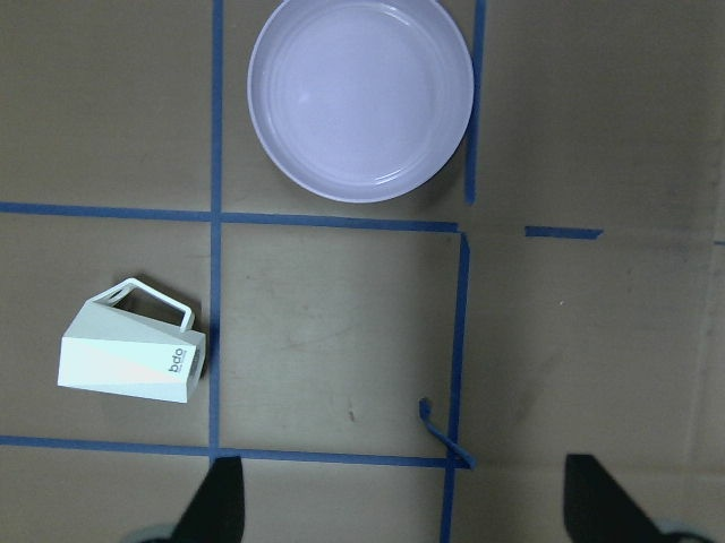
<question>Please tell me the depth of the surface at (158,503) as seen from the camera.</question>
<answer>roughly 54.4 centimeters</answer>
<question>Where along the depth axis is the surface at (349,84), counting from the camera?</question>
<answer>roughly 48.2 centimeters</answer>
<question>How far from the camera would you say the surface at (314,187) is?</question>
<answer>roughly 47.8 centimeters</answer>
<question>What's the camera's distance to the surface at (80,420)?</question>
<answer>roughly 53.2 centimeters</answer>
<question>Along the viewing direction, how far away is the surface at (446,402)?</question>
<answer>roughly 52.6 centimeters</answer>
